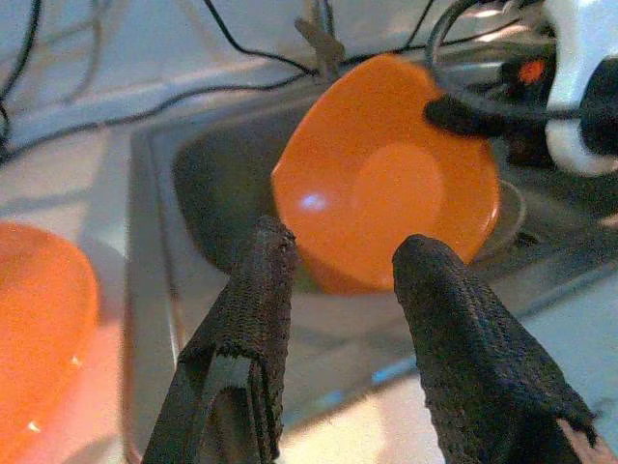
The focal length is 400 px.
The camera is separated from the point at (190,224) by 27 centimetres.
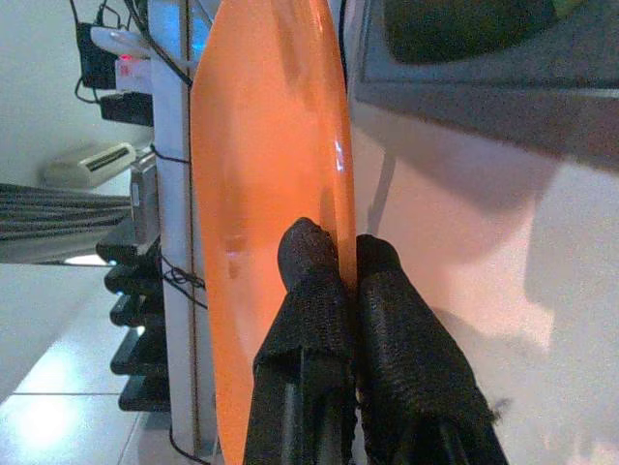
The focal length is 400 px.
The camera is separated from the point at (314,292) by 7 centimetres.
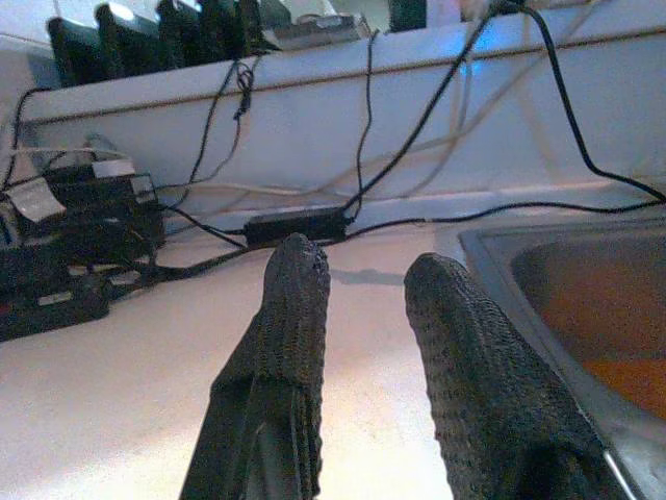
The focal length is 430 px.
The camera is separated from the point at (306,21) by 48 centimetres.
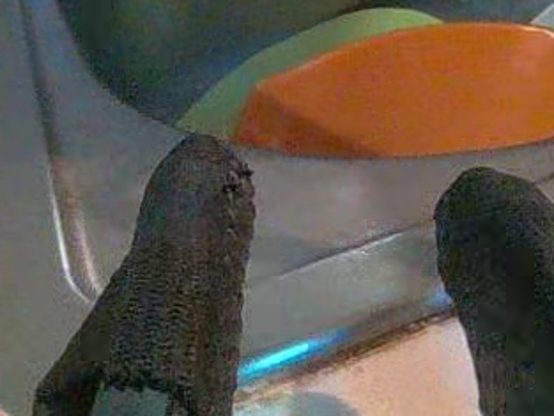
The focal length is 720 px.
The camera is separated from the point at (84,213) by 17 centimetres.
